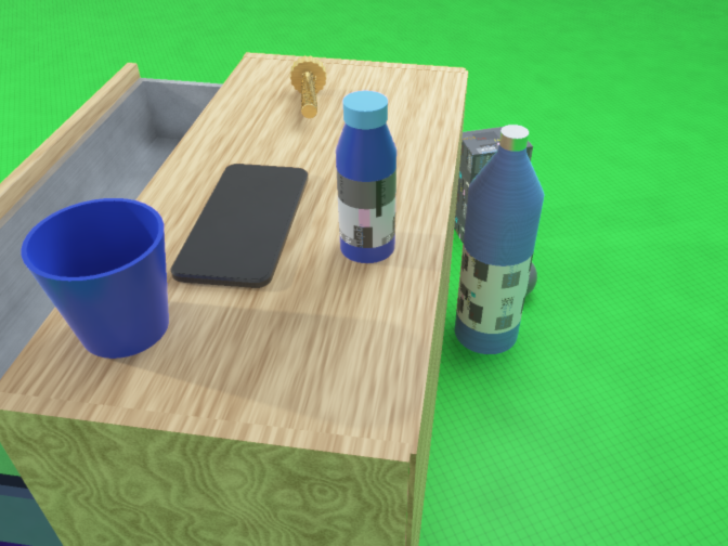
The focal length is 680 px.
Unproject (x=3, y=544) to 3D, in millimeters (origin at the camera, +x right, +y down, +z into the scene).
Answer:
(-364, 275, 704)

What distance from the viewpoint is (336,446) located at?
1.281 feet

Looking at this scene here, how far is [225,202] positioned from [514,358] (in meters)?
0.491

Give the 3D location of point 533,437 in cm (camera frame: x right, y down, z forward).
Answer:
(20.3, 19.7, 80.5)

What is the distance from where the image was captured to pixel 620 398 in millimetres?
846

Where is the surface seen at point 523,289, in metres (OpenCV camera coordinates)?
(0.202, 0.021, 0.851)

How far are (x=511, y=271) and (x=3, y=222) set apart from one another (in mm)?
536

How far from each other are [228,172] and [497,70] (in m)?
1.143

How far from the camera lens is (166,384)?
0.429m

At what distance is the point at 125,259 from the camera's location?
1.538 ft

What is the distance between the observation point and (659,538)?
704 millimetres

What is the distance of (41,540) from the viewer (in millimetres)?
576

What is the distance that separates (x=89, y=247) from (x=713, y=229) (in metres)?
1.007

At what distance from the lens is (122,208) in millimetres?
448

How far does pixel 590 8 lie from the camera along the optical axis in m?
1.896

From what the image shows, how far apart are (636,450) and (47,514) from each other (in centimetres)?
62.1

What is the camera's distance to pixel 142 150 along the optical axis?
2.784 ft

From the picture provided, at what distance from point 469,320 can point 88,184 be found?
18.95 inches
